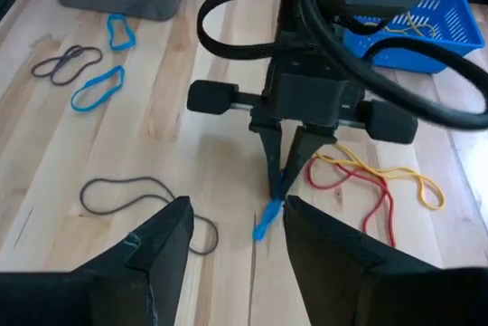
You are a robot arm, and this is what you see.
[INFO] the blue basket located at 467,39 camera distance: 35 centimetres
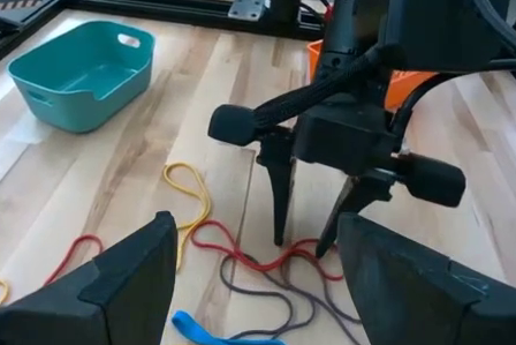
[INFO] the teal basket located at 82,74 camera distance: 48 centimetres
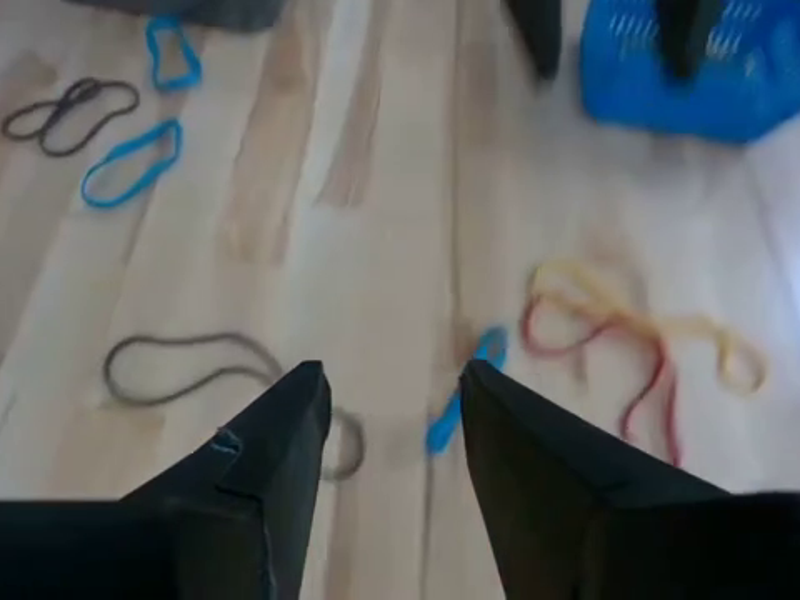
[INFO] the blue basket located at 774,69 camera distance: 39 centimetres
